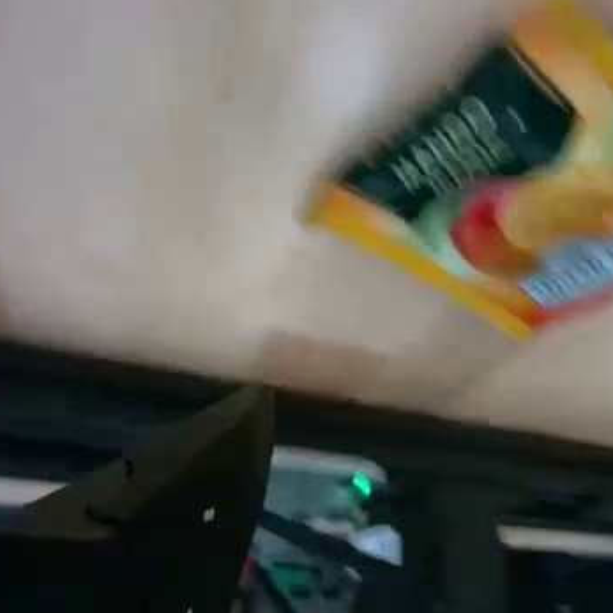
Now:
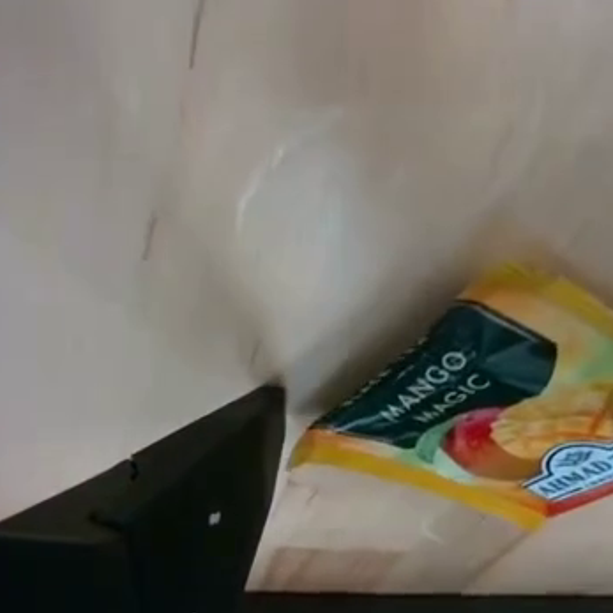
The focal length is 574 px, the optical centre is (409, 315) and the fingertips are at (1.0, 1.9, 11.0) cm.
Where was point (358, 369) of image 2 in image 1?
[382, 113]
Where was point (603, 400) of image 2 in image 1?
[611, 188]
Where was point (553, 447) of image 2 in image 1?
[555, 239]
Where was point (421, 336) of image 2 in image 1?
[450, 79]
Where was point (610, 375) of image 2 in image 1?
out of view
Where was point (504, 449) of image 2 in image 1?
[506, 237]
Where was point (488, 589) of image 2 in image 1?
[467, 412]
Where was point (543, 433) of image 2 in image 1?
[547, 221]
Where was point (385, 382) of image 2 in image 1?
[406, 132]
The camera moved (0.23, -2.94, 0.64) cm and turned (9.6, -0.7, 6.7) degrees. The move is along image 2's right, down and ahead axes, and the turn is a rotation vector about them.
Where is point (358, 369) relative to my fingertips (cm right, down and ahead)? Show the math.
Match in image 1: (382, 113)
Lens distortion: small
Without the rotation = (382, 113) rotated by (-9.6, 0.7, -6.7) degrees = (373, 220)
Disparity in y = 220 - 369 = -149 px
Pixels from centre = 220 - 315 = -95 px
Depth = (focal length * move down - pixels from centre * move ahead) / disparity = (574 * (-2.94) - (-95) * 0.64) / (-149) = (-1687.56 - (-60.8)) / (-149) = -1626.76 / (-149) = 10.9 cm
Right of the camera = (x - centre x) * depth / focal length = (358 - 409) * 10.9 / 574 = -1.0 cm
Down from the camera = (y - centre y) * depth / focal length = (369 - 315) * 10.9 / 574 = 1.0 cm
From the fingertips = (right, down, depth) - fingertips = (-1.0, 1.0, 10.9) - (1.0, 1.9, 11.0) = (-2.0, -0.9, -0.1) cm
Between the fingers? yes
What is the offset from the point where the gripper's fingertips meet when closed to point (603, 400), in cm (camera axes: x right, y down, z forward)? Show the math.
Match in image 1: (611, 188)
Lens distortion: small
Without the rotation = (611, 188) rotated by (-9.6, 0.7, -6.7) degrees = (603, 263)
Disparity in y = 263 - 400 = -137 px
Pixels from centre = 263 - 315 = -52 px
Depth = (focal length * move down - pixels from centre * move ahead) / disparity = (574 * (-2.94) - (-52) * 0.64) / (-137) = (-1687.56 - (-33.28)) / (-137) = -1654.28 / (-137) = 12.1 cm
Right of the camera = (x - centre x) * depth / focal length = (603 - 409) * 12.1 / 574 = 4.1 cm
Down from the camera = (y - centre y) * depth / focal length = (400 - 315) * 12.1 / 574 = 1.8 cm
From the fingertips = (right, down, depth) - fingertips = (4.1, 1.8, 12.1) - (1.0, 1.9, 11.0) = (3.1, -0.1, 1.1) cm
Between the fingers? maybe
